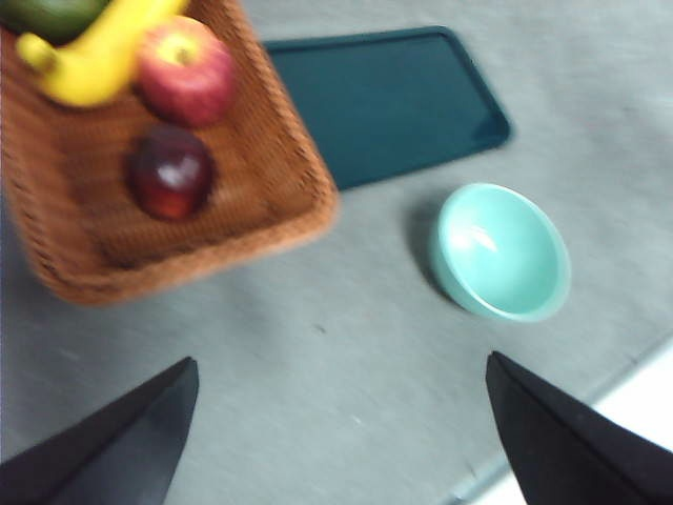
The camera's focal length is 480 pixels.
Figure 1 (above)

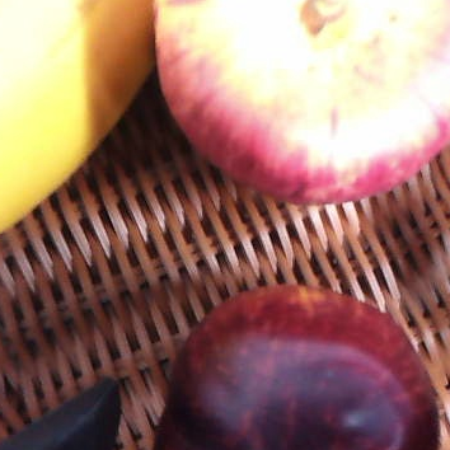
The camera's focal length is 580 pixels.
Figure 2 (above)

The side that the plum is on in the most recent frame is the right.
